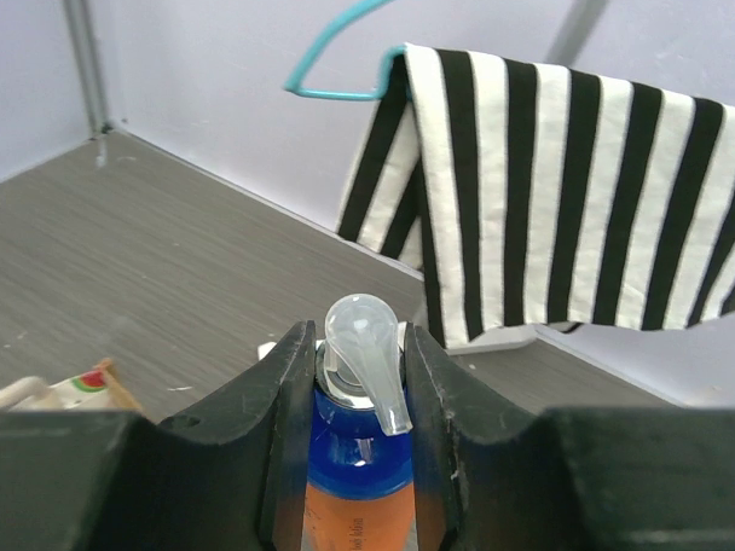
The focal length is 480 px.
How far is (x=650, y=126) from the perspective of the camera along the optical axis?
0.948ft

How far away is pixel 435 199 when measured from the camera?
31.7 centimetres

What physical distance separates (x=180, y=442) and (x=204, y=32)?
0.755m

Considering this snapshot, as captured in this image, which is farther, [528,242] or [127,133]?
[127,133]

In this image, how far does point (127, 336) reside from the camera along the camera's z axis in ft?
1.786

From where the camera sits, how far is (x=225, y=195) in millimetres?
760

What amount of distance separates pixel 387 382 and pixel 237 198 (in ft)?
2.228

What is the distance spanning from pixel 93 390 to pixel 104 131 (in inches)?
26.07

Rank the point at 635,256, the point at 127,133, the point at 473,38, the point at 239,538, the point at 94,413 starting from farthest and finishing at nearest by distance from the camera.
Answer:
1. the point at 127,133
2. the point at 473,38
3. the point at 635,256
4. the point at 239,538
5. the point at 94,413

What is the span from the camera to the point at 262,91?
0.684m

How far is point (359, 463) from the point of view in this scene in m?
0.147

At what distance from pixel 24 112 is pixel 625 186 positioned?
833 mm

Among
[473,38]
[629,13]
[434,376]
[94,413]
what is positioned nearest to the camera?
[94,413]

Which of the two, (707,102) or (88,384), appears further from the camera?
(88,384)

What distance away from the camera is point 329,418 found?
0.144m

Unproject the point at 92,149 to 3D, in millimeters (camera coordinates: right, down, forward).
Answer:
(-451, -207, 773)

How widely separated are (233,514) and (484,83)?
0.909ft

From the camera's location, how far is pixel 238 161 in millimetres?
778

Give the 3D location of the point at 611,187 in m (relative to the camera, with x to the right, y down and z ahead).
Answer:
(0.160, -0.058, 0.310)

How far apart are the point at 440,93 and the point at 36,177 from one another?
26.72 inches

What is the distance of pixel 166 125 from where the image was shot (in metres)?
0.803

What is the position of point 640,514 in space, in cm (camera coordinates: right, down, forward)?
(1.7, 1.5, 2.9)

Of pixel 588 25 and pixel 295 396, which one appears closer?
pixel 295 396
